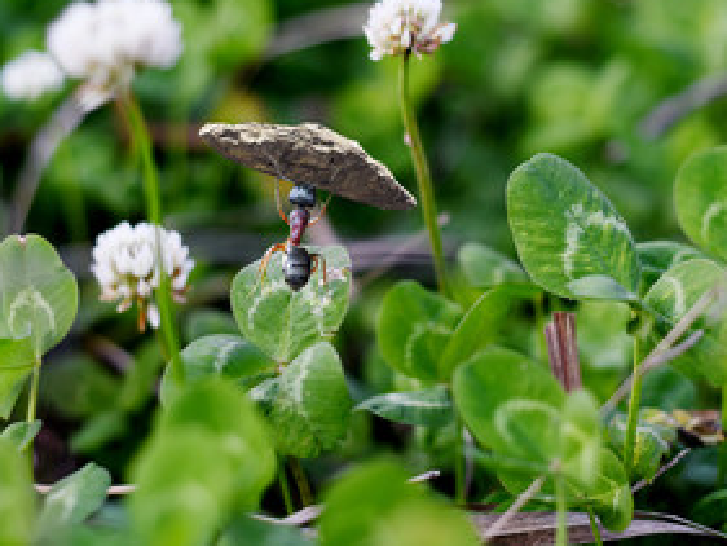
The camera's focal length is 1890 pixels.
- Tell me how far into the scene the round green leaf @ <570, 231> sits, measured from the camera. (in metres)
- 0.290 metres
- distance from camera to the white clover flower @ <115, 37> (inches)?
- 10.3 inches
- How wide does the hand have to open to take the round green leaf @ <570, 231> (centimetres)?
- 1.6 centimetres
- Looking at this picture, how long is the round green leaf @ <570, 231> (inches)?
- 1.0 inches
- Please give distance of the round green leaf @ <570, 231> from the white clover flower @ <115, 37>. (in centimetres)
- 7.5 centimetres
